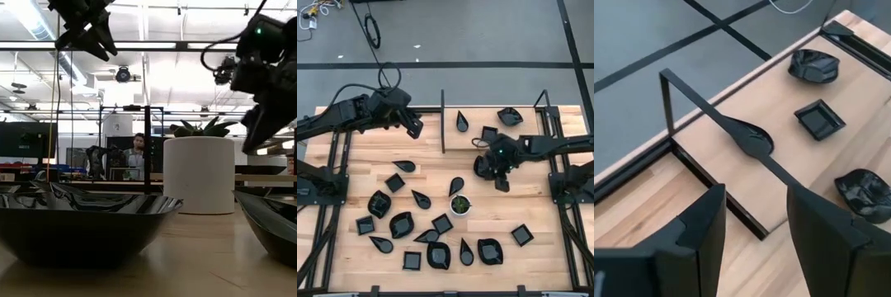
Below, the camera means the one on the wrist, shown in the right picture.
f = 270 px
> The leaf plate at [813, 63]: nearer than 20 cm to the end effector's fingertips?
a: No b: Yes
a
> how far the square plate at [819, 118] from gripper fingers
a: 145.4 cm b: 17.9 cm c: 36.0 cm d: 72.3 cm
c
